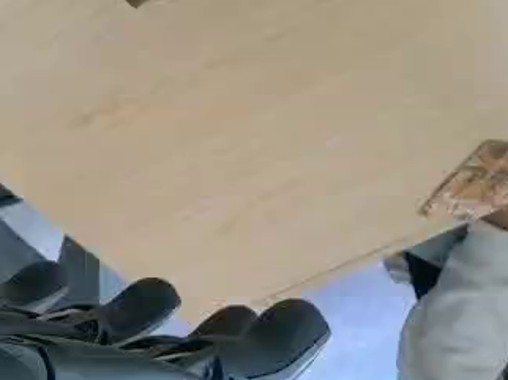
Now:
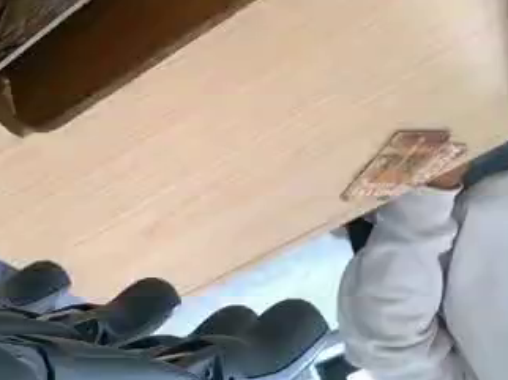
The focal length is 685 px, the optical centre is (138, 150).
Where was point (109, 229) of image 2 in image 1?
[185, 219]
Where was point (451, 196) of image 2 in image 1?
out of view
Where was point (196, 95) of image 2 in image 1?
[289, 76]
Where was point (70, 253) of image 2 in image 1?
[143, 241]
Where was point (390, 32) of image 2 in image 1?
[490, 26]
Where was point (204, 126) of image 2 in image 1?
[293, 113]
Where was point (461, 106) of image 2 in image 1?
out of view
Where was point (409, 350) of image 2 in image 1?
out of view
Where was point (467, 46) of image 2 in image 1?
out of view
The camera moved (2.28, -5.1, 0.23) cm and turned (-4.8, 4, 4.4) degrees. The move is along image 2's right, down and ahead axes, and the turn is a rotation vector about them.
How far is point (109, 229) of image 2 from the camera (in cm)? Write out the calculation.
Match in image 1: (185, 219)
Lens distortion: small
Corrected for the turn = (185, 219) rotated by (4.8, -4, -4.4) degrees = (140, 159)
Shift in y = 159 − 229 = -70 px
Pixels from centre = 159 − 150 = 9 px
Depth = (focal length × move down − pixels from centre × move ahead) / shift = (685 × (-5.1) − 9 × 0.23) / (-70) = (-3493.5 − 2.07) / (-70) = -3495.57 / (-70) = 49.9 cm
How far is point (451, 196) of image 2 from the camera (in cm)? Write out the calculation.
Match in image 1: out of view, so can't triangulate
Estimated depth ≈ 82.6 cm
